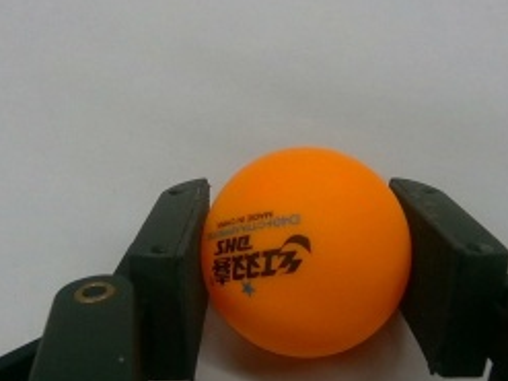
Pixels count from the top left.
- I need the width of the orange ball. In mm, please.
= 34
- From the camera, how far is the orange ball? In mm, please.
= 63
